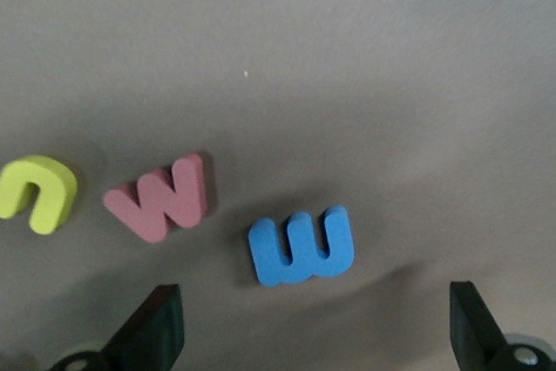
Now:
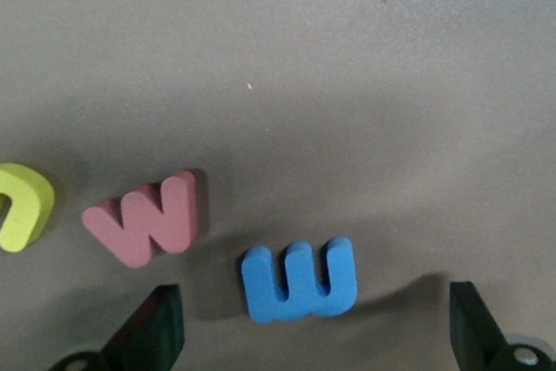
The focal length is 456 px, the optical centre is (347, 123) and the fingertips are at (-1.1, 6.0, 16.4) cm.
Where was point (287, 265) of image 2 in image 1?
[289, 233]
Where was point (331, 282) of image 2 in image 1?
[330, 246]
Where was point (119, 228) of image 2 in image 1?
[136, 208]
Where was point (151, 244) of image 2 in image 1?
[167, 221]
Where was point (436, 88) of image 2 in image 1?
[415, 65]
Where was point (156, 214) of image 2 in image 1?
[169, 193]
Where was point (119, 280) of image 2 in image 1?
[139, 255]
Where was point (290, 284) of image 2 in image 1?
[293, 250]
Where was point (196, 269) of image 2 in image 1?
[207, 242]
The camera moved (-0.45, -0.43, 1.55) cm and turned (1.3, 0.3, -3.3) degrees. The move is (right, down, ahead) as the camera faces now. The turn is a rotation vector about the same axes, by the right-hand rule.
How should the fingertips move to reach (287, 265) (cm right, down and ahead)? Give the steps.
In image 1: (289, 233)
Lens distortion: small
With the camera's turn undone = (289, 233) rotated by (-1.3, -0.3, 3.3) degrees = (280, 240)
Shift in y = 240 - 265 = -25 px
Pixels from centre = 240 - 123 = 117 px
Depth = (focal length * move down - pixels from centre * move ahead) / shift = (456 * (-0.43) - 117 * 1.55) / (-25) = (-196.08 - 181.35) / (-25) = -377.43 / (-25) = 15.1 cm
Right of the camera = (x - centre x) * depth / focal length = (287 - 347) * 15.1 / 456 = -2.0 cm
Down from the camera = (y - centre y) * depth / focal length = (265 - 123) * 15.1 / 456 = 4.7 cm
Offset = (right, down, depth) - fingertips = (-2.0, 4.7, 15.1) - (-1.1, 6.0, 16.4) = (-0.9, -1.3, -1.3) cm
Between the fingers? maybe
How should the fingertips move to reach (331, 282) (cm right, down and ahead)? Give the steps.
In image 1: (330, 246)
Lens distortion: small
With the camera's turn undone = (330, 246) rotated by (-1.3, -0.3, 3.3) degrees = (320, 256)
Shift in y = 256 - 282 = -26 px
Pixels from centre = 256 - 123 = 133 px
Depth = (focal length * move down - pixels from centre * move ahead) / shift = (456 * (-0.43) - 133 * 1.55) / (-26) = (-196.08 - 206.15) / (-26) = -402.23 / (-26) = 15.5 cm
Right of the camera = (x - centre x) * depth / focal length = (331 - 347) * 15.5 / 456 = -0.5 cm
Down from the camera = (y - centre y) * depth / focal length = (282 - 123) * 15.5 / 456 = 5.4 cm
Offset = (right, down, depth) - fingertips = (-0.5, 5.4, 15.5) - (-1.1, 6.0, 16.4) = (0.6, -0.6, -0.9) cm
Between the fingers? yes
